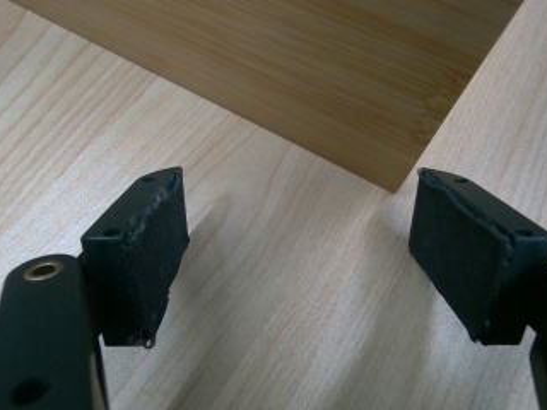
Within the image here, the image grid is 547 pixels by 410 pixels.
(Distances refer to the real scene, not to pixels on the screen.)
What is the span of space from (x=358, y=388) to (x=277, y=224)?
0.05 m

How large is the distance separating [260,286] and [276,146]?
0.04 metres

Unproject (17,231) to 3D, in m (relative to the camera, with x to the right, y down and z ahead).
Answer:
(-0.073, 0.008, 0.105)

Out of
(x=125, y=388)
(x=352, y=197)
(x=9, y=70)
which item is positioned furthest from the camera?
(x=9, y=70)

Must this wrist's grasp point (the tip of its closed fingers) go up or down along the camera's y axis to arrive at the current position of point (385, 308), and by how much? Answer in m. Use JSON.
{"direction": "down", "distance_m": 0.032}

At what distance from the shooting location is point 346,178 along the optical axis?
114mm

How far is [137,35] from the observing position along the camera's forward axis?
0.12m

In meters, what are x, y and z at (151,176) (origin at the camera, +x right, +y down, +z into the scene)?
(-0.029, -0.007, 0.088)

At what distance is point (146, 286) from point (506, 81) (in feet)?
0.46

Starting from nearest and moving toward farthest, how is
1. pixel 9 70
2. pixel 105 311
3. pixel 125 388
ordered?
1. pixel 105 311
2. pixel 125 388
3. pixel 9 70

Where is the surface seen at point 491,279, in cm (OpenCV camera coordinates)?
(3.8, 1.3, 6.4)

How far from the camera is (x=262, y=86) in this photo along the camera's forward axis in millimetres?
105

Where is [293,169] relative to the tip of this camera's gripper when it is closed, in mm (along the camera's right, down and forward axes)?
(1, -6, 7)

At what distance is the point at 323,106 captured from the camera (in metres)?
0.10

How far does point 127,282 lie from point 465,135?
4.46 inches

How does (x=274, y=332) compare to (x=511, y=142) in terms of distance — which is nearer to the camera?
(x=274, y=332)

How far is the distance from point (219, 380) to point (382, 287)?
0.157 ft

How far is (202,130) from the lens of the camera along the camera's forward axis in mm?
121

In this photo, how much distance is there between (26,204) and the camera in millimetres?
109

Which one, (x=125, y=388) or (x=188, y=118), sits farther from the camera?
(x=188, y=118)

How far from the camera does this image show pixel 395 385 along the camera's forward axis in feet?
0.29

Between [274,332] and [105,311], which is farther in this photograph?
[274,332]

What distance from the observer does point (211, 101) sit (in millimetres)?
126

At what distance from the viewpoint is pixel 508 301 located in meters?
0.06

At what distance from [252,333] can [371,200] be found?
51 mm

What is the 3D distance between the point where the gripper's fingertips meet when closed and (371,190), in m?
0.03

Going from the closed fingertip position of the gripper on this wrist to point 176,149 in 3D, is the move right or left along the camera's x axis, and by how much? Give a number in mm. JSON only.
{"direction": "left", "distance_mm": 36}
